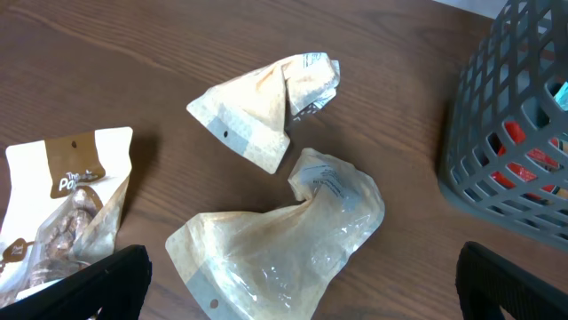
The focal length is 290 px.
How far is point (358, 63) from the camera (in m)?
0.438
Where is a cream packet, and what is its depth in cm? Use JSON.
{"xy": [259, 262], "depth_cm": 26.0}
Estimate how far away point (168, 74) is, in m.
0.399
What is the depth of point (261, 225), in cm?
26.2
